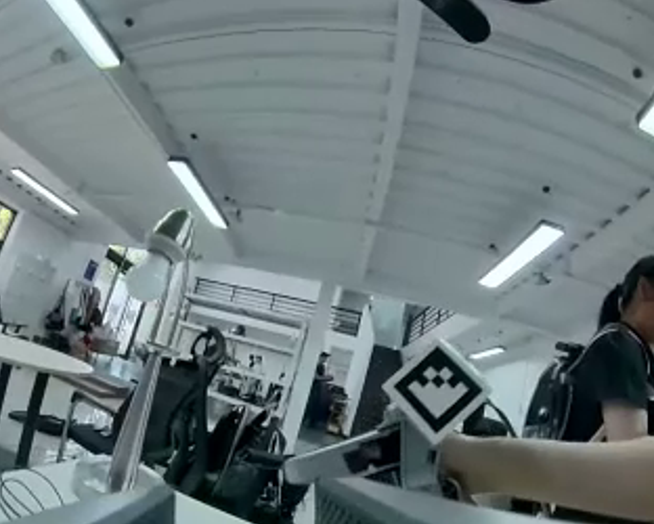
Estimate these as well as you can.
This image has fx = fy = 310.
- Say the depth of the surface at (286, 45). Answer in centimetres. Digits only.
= 181.9
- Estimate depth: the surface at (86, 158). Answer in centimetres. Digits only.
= 299.0
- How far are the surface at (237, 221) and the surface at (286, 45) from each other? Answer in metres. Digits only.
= 2.483
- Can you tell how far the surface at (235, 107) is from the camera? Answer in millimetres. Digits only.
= 2335
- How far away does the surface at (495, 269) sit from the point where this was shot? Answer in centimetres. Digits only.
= 317.4
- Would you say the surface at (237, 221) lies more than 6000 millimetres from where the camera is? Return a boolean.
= false
